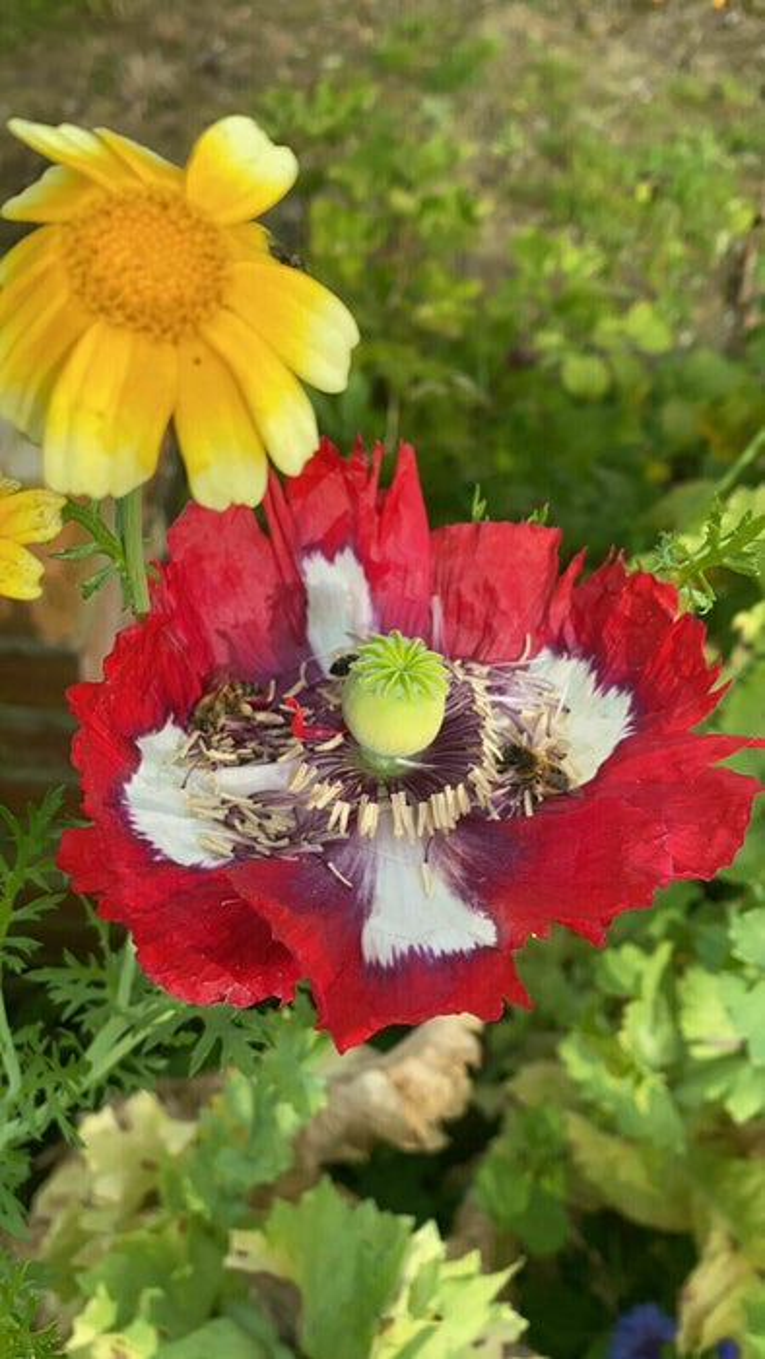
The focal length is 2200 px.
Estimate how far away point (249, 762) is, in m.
0.36
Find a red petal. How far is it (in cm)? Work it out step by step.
Position in the image: (344, 967)
Opposite edges: (232, 878), (496, 1018)
Apparent size = sqrt((496 - 232)^2 + (1018 - 878)^2) = 299 px
Physical size ≈ 4.4 cm
Depth = focal length * physical size / apparent size = 2200 * 4.4 / 299 = 32.4 cm
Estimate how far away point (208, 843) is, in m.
0.35
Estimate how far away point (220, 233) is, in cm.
29.6
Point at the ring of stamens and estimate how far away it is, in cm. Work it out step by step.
Position in the image: (336, 779)
Opposite edges: (189, 779), (562, 744)
Apparent size = sqrt((562 - 189)^2 + (779 - 744)^2) = 375 px
Physical size ≈ 6.2 cm
Depth = focal length * physical size / apparent size = 2200 * 6.2 / 375 = 36.4 cm
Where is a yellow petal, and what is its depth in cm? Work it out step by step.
Position in the image: (109, 412)
Opposite edges: (80, 494), (136, 334)
Apparent size = sqrt((136 - 80)^2 + (494 - 334)^2) = 170 px
Physical size ≈ 2.2 cm
Depth = focal length * physical size / apparent size = 2200 * 2.2 / 170 = 28.5 cm
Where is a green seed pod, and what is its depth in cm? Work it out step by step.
Position in the image: (395, 696)
Opposite edges: (389, 758), (400, 633)
Apparent size = sqrt((400 - 389)^2 + (758 - 633)^2) = 125 px
Physical size ≈ 1.9 cm
Depth = focal length * physical size / apparent size = 2200 * 1.9 / 125 = 33.4 cm
